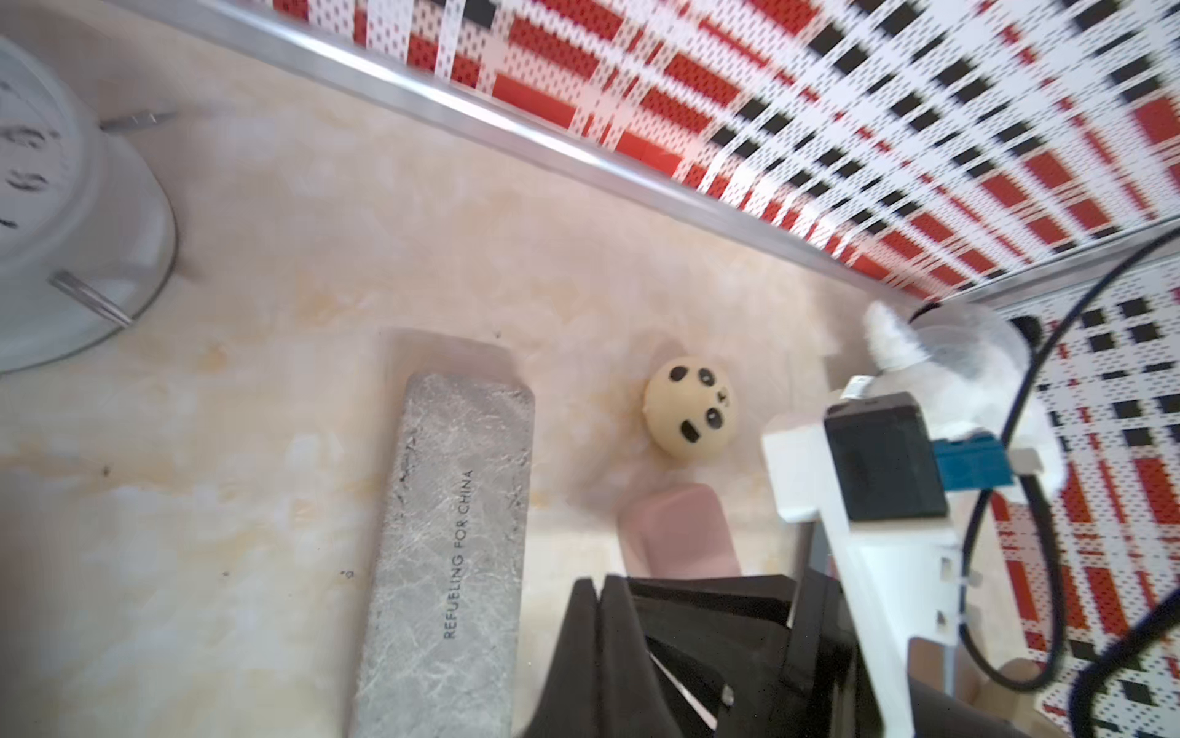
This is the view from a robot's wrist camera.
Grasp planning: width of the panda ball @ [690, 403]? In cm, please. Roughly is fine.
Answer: 6 centimetres
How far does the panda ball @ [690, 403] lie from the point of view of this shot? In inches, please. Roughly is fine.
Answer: 11 inches
